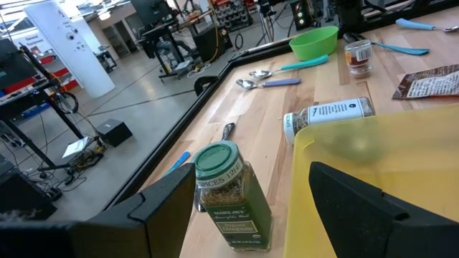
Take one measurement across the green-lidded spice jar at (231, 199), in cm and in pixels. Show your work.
Actual span: about 5.4 cm
Edge pixels: (205, 211), (260, 188)
Span in pixels = sqrt((260 - 205)^2 + (211 - 188)^2) = 60 px
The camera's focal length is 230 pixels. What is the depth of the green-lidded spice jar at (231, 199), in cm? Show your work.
Distance = focal length * actual span / span in pixels = 230 * 5.4 / 60 = 20.7 cm
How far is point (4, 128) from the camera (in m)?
2.718
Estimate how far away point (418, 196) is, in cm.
21.0
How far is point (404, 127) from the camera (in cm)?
21.5
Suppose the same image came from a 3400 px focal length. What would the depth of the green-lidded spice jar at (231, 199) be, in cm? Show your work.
Distance = focal length * actual span / span in pixels = 3400 * 5.4 / 60 = 306.0 cm
